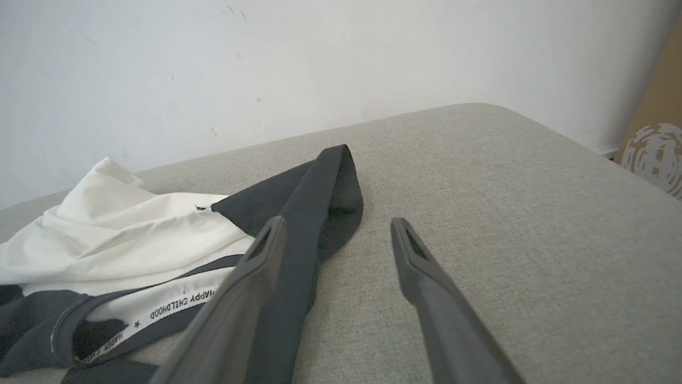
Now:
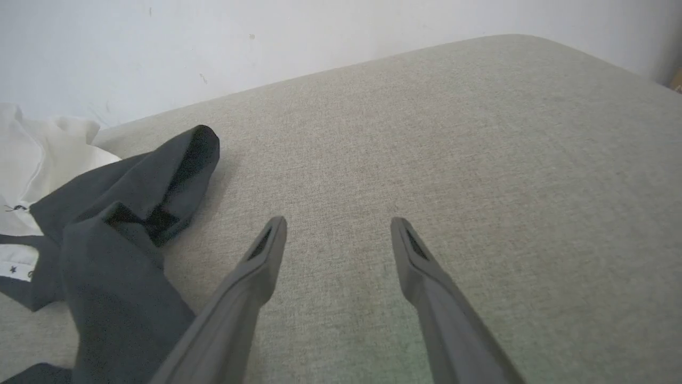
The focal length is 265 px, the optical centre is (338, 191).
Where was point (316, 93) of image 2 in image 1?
[312, 154]
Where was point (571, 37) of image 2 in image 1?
[531, 101]
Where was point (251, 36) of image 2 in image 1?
[258, 100]
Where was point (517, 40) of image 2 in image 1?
[476, 111]
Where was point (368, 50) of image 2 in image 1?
[358, 112]
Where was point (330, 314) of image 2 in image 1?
[318, 333]
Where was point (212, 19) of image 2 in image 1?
[226, 86]
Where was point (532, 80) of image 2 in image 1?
[482, 148]
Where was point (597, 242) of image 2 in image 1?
[512, 279]
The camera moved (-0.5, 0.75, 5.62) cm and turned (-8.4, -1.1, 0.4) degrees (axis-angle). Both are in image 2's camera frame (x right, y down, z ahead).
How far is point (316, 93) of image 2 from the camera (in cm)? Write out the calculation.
Match in image 1: (312, 154)
Lens distortion: small
With the camera's turn undone = (312, 154) rotated by (8.4, 1.1, -0.4) degrees = (316, 114)
Parallax in y = 114 − 93 = 21 px
Pixels from centre = 114 − 191 = -77 px
Depth = (focal length × move down − pixels from centre × move ahead) ÷ parallax = (265 × 0.75 − (-77) × 5.62) ÷ 21 = (198.75 − (-432.74)) ÷ 21 = 631.49 ÷ 21 = 30.1 cm
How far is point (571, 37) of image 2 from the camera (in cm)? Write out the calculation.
Match in image 1: (531, 101)
Lens distortion: too large to triangulate
Depth ≈ 49.3 cm
